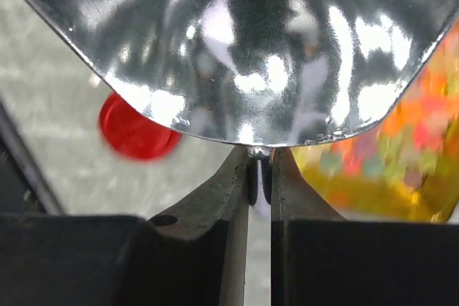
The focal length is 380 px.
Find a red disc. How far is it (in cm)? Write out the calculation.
Position in the image: (136, 128)
Edges: (99, 113), (166, 155)
Span in the image = sqrt((166 - 99)**2 + (155 - 113)**2) = 79 px
True span ~ 6.0 cm
Depth = focal length * true span / span in the image = 380 * 6.0 / 79 = 28.9 cm
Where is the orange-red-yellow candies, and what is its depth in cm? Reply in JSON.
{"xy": [440, 117], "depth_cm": 31.1}
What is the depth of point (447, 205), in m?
0.306
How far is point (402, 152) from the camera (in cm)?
31.9
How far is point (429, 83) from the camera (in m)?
0.298
